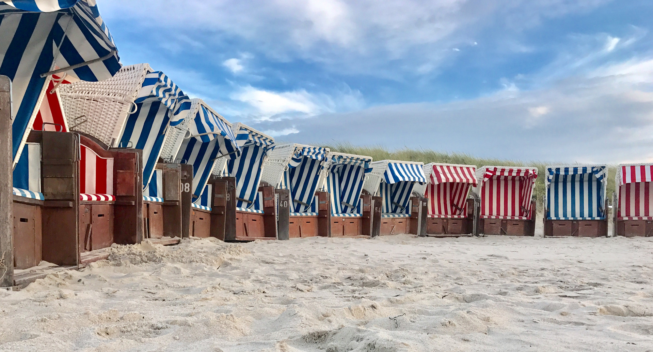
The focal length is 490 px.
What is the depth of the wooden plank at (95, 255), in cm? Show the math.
Edge pixels: (80, 259), (109, 253)
Real span ≈ 26.3 cm
Apparent span = √((109 - 80)² + (259 - 253)²) = 30 px
Depth = focal length · real span / apparent span = 490 · 26.3 / 30 = 429.6 cm
